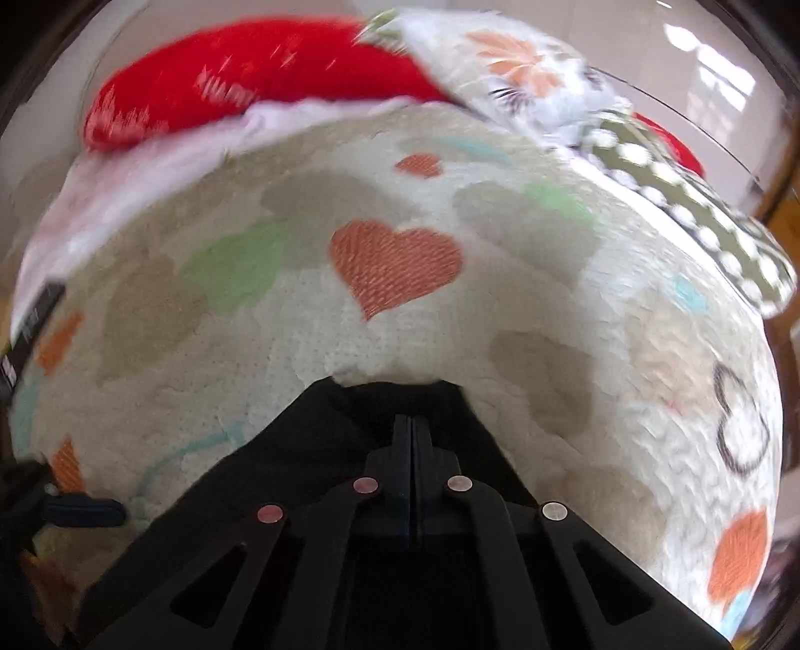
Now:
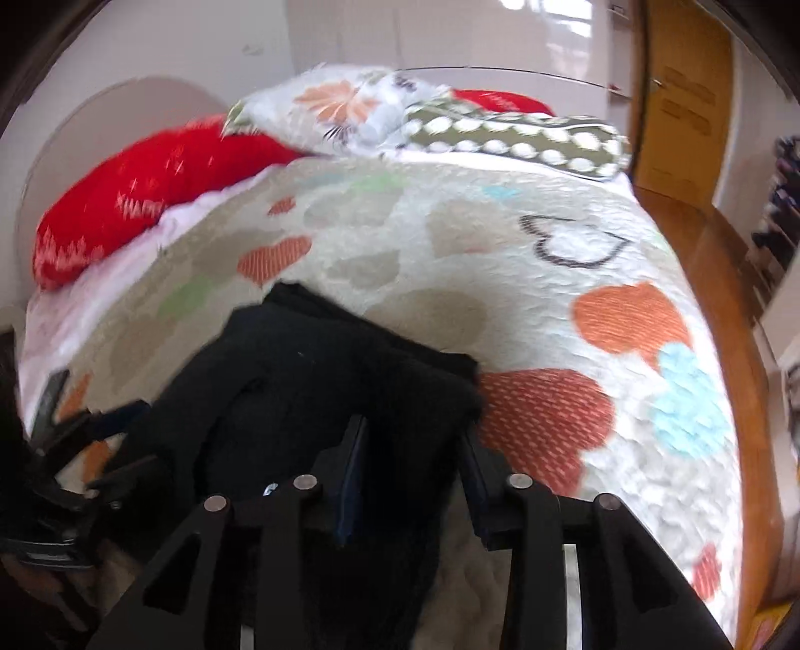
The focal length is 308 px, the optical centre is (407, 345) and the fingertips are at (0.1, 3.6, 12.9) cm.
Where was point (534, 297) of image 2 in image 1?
[700, 519]
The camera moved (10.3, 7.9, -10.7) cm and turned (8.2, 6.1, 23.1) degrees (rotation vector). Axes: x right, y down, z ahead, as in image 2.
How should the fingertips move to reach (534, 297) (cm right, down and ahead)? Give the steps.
Same point in image 1: (700, 519)
Lens distortion: too large to triangulate
Depth by eye ≈ 21.5 cm
Right of the camera ≈ 9.5 cm
Down from the camera ≈ -3.6 cm
Offset = (right, down, depth) − fingertips = (9.5, -3.6, 21.5) − (0.1, 3.6, 12.9) = (9.4, -7.2, 8.6) cm
Between the fingers? no
